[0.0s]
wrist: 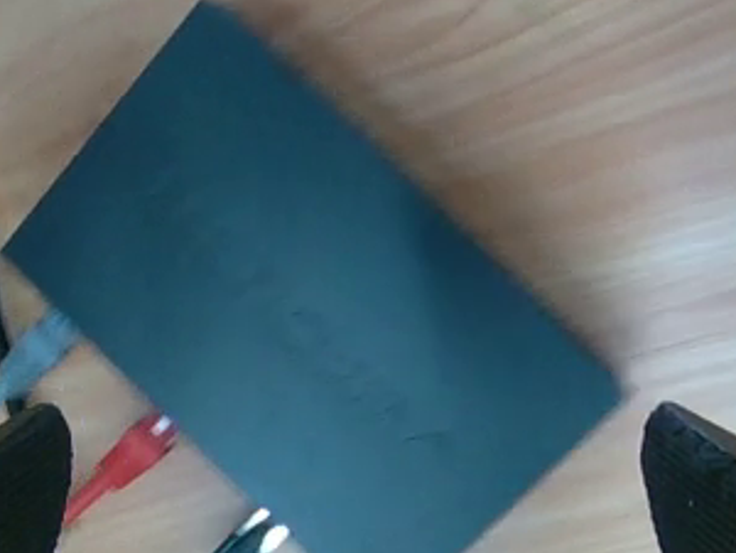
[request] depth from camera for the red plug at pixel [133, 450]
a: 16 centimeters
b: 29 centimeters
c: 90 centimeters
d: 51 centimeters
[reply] b
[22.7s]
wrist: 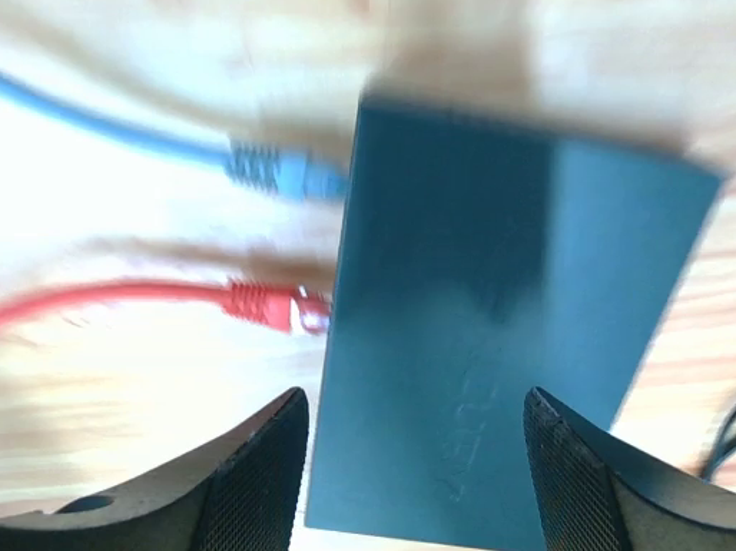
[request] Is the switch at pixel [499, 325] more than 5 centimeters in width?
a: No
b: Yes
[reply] b
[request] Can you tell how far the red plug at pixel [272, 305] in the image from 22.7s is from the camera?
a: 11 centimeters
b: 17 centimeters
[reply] b
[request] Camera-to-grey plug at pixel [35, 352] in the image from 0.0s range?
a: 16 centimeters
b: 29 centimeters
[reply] b
